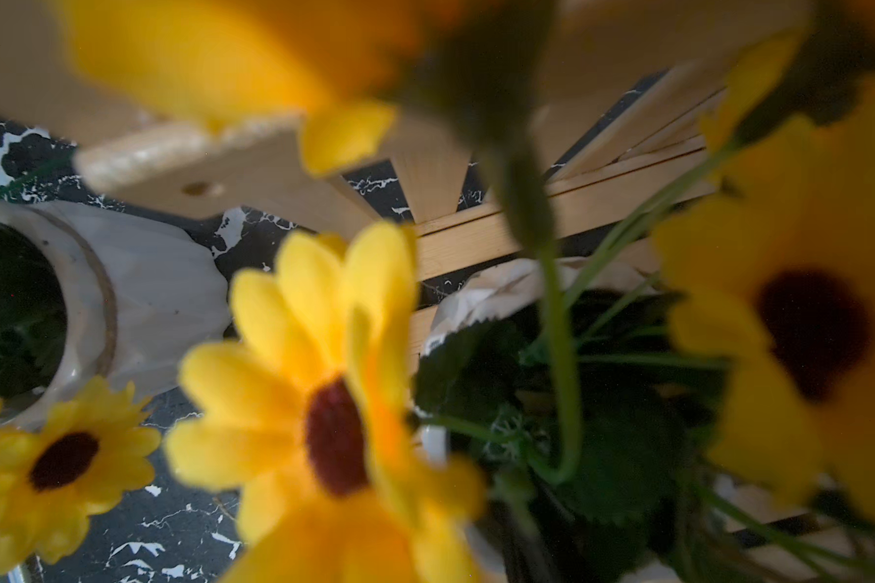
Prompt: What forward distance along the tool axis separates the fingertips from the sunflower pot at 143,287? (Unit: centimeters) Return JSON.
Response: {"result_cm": 5.9}

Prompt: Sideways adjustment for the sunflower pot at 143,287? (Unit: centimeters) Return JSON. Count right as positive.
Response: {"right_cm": -11.8}

